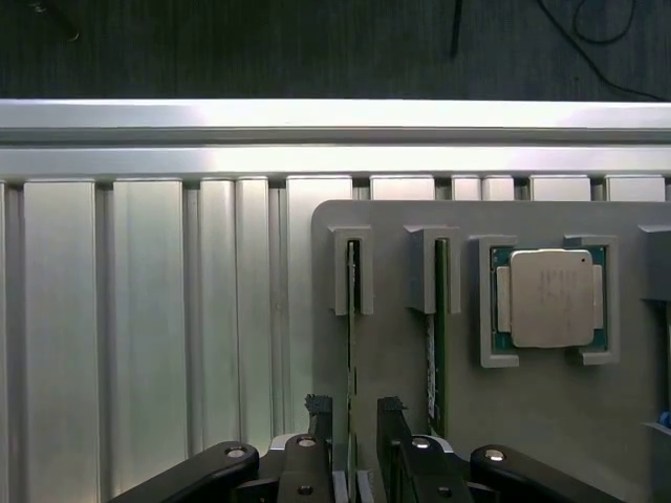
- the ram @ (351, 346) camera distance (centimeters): 16.9
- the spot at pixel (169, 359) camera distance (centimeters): 19.0
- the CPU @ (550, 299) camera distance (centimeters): 18.0
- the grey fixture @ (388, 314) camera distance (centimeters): 18.7
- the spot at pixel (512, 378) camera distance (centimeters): 19.1
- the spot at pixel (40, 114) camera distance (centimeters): 18.6
